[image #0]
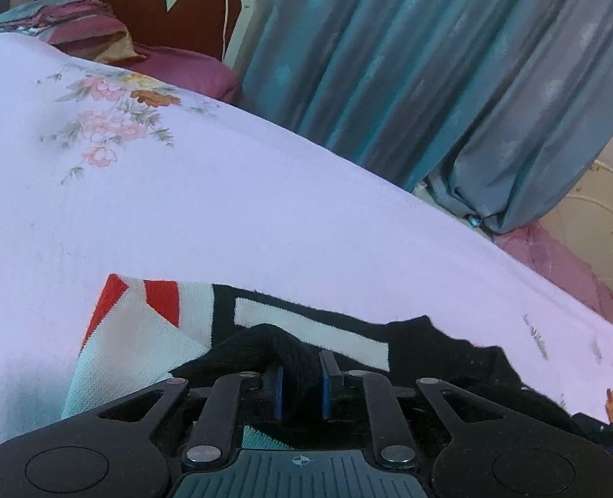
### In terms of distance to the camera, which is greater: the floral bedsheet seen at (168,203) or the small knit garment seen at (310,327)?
the floral bedsheet

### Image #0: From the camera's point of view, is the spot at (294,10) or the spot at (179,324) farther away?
the spot at (294,10)

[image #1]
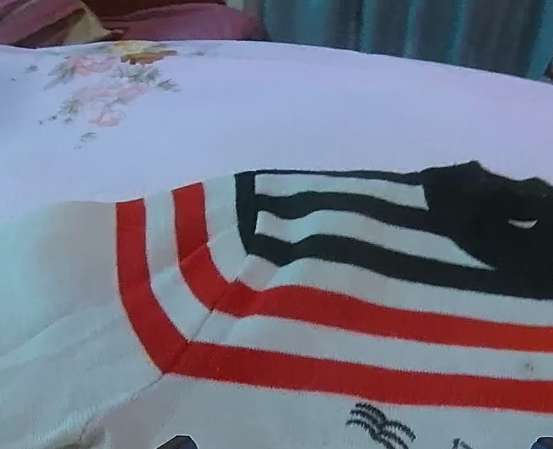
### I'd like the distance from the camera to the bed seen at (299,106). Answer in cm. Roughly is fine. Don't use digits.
forty-two centimetres

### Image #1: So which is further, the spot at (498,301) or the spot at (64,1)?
the spot at (64,1)

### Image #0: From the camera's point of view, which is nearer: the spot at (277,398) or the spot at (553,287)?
the spot at (277,398)

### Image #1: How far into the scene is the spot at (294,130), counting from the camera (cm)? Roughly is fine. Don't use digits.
thirty-nine centimetres

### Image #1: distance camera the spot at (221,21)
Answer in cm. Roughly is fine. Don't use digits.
one hundred forty-six centimetres

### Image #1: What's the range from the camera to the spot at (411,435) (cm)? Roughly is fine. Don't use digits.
nineteen centimetres

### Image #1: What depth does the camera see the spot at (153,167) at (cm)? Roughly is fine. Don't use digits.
thirty-six centimetres

